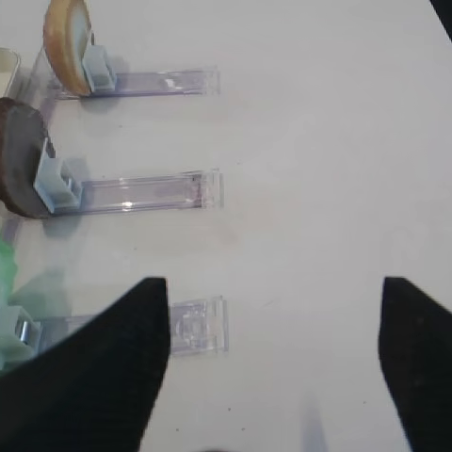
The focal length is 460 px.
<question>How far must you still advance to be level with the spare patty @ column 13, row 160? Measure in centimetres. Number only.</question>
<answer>21.3</answer>
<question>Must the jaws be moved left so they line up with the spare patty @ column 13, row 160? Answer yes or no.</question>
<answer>Yes.</answer>
